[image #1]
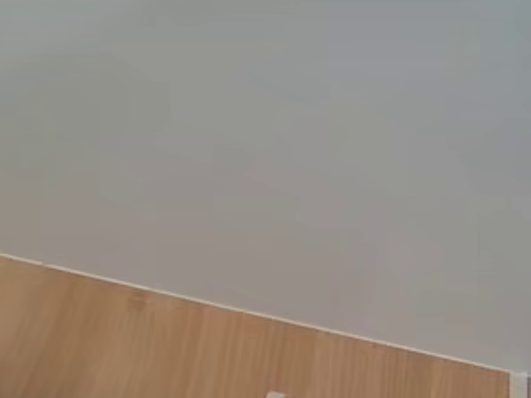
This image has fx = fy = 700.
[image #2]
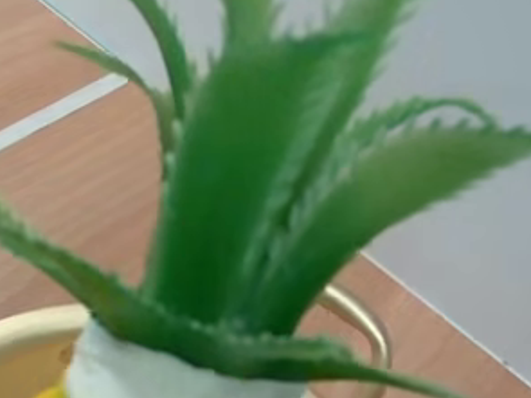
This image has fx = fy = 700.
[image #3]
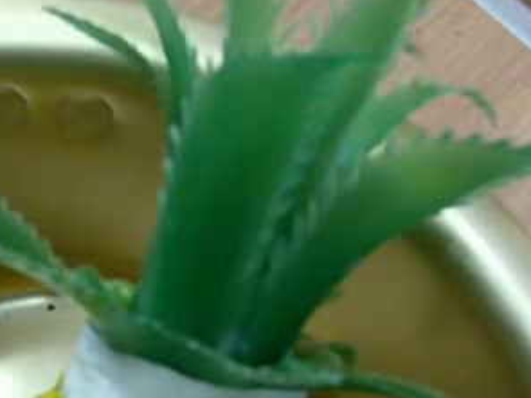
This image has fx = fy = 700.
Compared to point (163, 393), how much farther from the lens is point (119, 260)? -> 6.1cm
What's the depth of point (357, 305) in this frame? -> 12.8cm
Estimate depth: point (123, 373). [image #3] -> 8.7cm
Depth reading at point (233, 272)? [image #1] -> 46.8cm
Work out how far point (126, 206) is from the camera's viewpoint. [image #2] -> 35.3cm
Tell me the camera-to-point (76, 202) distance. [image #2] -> 34.8cm
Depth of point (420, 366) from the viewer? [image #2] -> 32.0cm
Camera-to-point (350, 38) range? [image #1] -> 31.7cm
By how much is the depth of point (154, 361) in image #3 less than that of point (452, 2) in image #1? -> 21.0cm
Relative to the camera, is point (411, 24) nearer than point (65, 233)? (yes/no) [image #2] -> Yes
